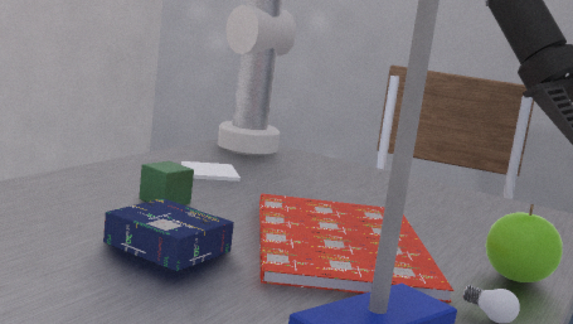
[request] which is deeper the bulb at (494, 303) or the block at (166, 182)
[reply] The block.
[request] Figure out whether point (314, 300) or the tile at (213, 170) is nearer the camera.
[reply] Point (314, 300).
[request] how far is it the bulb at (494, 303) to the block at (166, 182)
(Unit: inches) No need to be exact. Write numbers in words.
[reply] Fourteen inches.
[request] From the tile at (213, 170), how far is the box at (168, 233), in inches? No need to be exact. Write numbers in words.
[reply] Thirteen inches.
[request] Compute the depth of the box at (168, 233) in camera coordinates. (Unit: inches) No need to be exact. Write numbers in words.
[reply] Twenty-three inches.
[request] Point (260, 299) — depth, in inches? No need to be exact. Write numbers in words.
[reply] Twenty-two inches.
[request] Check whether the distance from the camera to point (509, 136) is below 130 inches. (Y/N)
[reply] Y.
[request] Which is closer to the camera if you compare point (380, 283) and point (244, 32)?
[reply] Point (380, 283).
